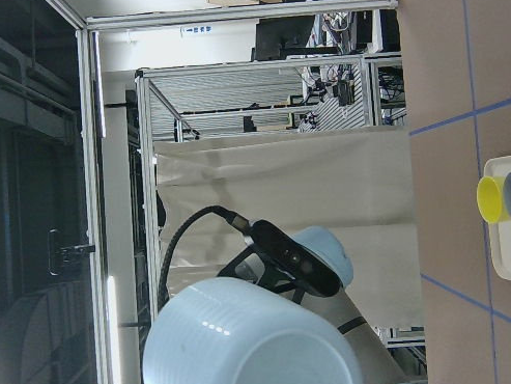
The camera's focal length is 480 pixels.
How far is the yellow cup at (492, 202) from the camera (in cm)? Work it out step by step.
Real span ~ 7.3 cm
Endpoints: (489, 177), (495, 222)
Apparent span = sqrt((495 - 489)**2 + (222 - 177)**2) = 45 px
Distance from the camera = focal length * real span / apparent span = 480 * 7.3 / 45 = 77.9 cm
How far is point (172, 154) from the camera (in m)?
1.979
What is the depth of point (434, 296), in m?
1.252
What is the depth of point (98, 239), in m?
1.363
